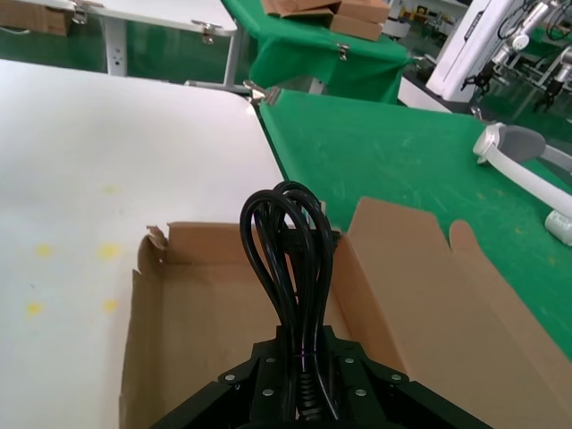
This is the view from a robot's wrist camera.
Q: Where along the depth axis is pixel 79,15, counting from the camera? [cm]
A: Roughly 72.4 centimetres.
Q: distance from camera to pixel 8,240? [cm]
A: I'd estimate 30.8 centimetres.
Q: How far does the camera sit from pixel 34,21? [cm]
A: I'd estimate 193.6 centimetres.
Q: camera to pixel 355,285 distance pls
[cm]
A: The depth is 34.6 centimetres.
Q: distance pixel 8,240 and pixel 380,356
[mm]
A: They're about 343 millimetres apart.
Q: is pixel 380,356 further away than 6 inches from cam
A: Yes
